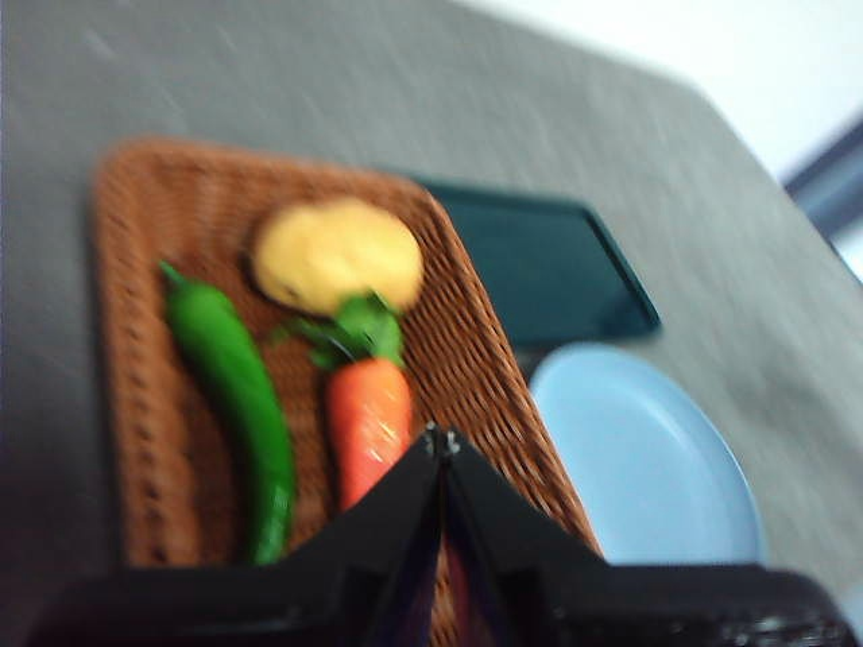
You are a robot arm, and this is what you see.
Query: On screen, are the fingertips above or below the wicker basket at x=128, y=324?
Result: below
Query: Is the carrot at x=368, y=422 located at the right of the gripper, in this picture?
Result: no
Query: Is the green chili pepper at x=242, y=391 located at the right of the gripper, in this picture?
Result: no
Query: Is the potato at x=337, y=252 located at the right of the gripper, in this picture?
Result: no
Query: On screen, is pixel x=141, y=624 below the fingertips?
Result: yes
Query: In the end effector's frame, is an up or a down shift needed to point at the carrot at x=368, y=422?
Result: down
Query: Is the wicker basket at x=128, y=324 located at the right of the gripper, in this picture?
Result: no
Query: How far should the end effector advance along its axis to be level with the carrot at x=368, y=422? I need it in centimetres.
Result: 13.5 centimetres
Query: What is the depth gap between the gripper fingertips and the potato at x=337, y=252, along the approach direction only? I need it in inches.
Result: 7.3 inches
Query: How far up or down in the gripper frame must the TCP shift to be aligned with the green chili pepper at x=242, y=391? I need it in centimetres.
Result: down by 4.9 centimetres
